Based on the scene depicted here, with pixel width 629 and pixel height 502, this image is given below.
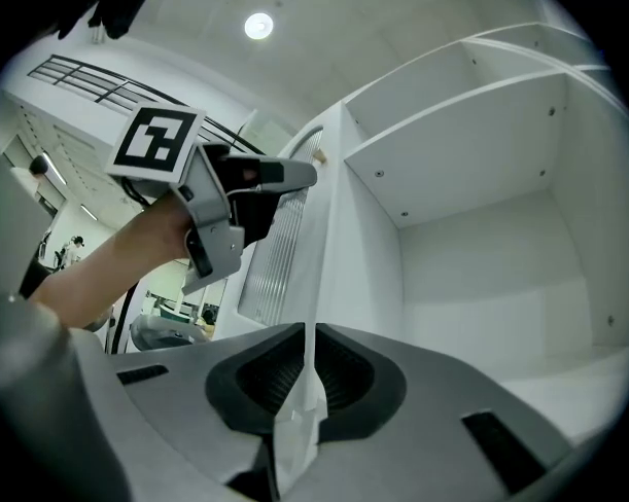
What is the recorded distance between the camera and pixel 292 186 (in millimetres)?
153

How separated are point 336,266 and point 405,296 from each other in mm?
236

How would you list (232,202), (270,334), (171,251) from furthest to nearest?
(232,202), (171,251), (270,334)

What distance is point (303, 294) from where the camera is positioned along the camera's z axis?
0.509ft

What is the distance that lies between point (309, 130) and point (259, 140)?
336.2 centimetres

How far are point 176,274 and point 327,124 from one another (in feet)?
19.326

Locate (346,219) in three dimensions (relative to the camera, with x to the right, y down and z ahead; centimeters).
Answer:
(4.0, -3.9, 19.0)

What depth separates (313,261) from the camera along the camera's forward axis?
6.45 inches

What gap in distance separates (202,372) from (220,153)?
14.0 cm

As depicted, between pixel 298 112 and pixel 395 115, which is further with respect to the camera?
pixel 298 112

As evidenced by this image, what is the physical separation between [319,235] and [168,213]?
0.149m

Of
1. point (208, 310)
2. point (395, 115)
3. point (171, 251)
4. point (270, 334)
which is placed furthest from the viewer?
point (208, 310)

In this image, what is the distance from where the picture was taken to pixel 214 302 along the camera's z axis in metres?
4.858

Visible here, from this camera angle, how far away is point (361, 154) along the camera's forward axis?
0.694 ft

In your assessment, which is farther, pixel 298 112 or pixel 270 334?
pixel 298 112

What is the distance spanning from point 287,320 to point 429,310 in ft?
0.892

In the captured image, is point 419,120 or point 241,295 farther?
point 241,295

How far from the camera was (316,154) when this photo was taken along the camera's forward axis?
0.757ft

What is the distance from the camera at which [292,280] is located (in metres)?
0.176

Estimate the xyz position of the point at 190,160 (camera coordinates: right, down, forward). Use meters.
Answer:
(-0.083, -0.061, 0.080)

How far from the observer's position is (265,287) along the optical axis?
0.236 m

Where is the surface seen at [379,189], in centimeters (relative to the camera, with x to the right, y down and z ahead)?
(12.1, -11.4, 26.7)

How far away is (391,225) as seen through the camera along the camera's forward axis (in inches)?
12.85
